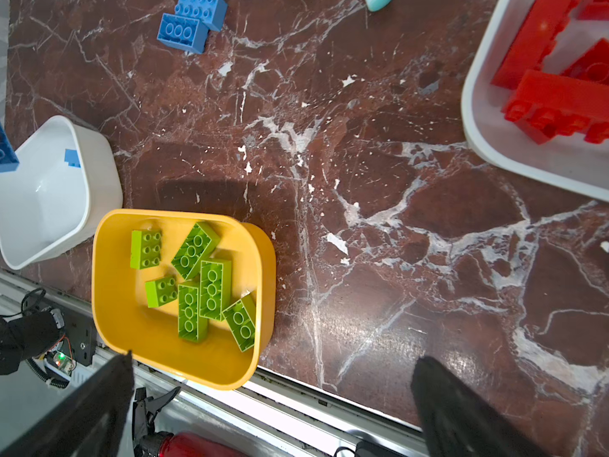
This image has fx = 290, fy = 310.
Q1. To approach the blue brick near <201, 6> from its side facing away from the gripper, should you come in from the right or left, in the camera's view? Answer in JSON.
A1. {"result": "left"}

Q2. After a horizontal flip (left swapped with right), which half of the image would the part of the yellow container near <134, 327> be in, right or left? Answer in JSON.
A2. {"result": "right"}

Q3. For a person standing where the camera is and facing the same way, which hand, right or left, is nearer to the yellow container near <134, 327>? Answer in JSON.
A3. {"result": "left"}

Q4. If the blue brick near <201, 6> is the target, is a leftward correction in the camera view the wrong move? Answer in JSON.
A4. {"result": "no"}

